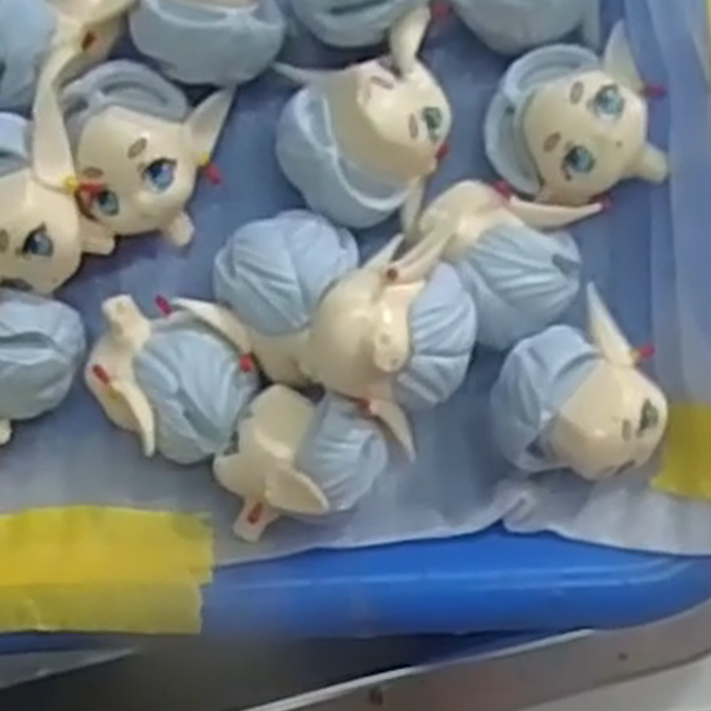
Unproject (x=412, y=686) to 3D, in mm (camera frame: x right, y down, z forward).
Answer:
(10, 57, 199)

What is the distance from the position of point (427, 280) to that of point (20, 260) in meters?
0.064

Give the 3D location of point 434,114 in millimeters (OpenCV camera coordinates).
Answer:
(13, -39, 199)

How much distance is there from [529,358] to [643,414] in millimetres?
21

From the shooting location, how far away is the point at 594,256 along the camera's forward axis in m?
0.215

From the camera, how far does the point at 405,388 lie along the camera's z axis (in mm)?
184

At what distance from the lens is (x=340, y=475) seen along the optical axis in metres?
0.184

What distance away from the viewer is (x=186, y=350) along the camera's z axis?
0.196 m

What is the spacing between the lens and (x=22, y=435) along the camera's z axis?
0.212 metres

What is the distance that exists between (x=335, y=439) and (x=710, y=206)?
0.230ft

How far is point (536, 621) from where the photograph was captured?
19.4 centimetres

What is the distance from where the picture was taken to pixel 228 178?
0.215m

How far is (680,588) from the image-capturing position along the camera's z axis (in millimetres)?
192

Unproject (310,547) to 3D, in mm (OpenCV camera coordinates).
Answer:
(-7, 32, 194)

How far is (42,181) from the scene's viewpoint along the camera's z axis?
0.190 metres
